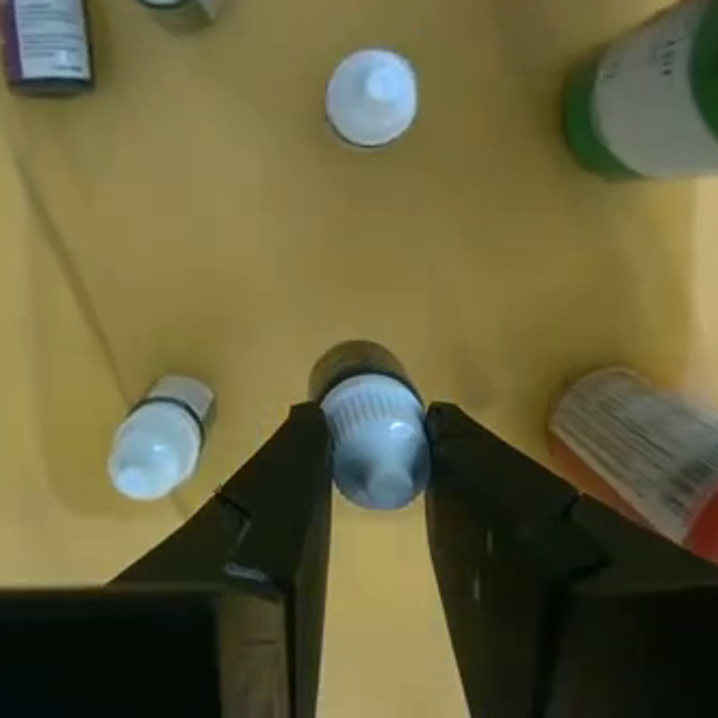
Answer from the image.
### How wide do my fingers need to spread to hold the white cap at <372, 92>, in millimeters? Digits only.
17

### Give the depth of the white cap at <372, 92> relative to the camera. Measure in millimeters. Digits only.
130

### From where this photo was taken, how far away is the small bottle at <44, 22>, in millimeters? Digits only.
149

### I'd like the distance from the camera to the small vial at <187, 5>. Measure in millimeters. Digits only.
149

